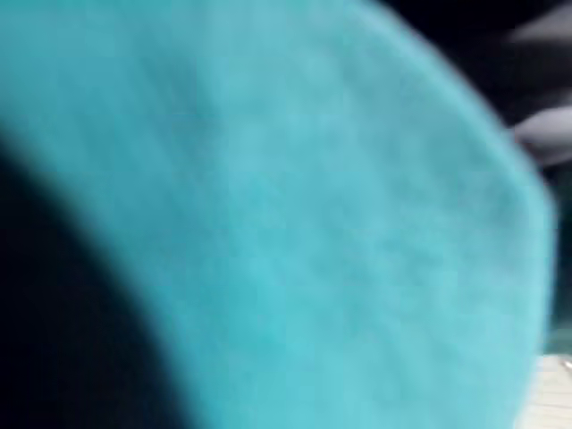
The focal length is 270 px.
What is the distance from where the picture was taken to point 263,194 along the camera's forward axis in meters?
0.10

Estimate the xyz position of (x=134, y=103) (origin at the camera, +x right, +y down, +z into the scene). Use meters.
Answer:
(-0.071, -0.053, 0.121)

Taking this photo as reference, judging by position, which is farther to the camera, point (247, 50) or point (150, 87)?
point (150, 87)

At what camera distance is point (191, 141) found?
94mm

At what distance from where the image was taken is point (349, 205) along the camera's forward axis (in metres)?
0.10

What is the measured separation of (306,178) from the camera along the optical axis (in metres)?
0.10

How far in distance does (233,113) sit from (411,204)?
76 millimetres

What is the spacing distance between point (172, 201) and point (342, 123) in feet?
0.22

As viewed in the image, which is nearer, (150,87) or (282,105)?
(282,105)

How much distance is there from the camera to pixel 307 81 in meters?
0.10

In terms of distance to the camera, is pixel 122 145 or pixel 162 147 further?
pixel 122 145

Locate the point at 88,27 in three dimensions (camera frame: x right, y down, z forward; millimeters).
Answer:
(-71, -68, 93)

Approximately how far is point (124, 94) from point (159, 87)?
1.6 cm

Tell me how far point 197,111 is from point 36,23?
58mm

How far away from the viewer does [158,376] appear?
14.2 centimetres

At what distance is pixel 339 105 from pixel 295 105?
1.6 cm

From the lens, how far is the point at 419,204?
0.11 m

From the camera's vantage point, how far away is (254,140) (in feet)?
0.32

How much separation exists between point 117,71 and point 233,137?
49 millimetres

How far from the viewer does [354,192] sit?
10.4 cm

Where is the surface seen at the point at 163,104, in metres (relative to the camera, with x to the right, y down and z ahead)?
(-0.047, -0.043, 0.099)
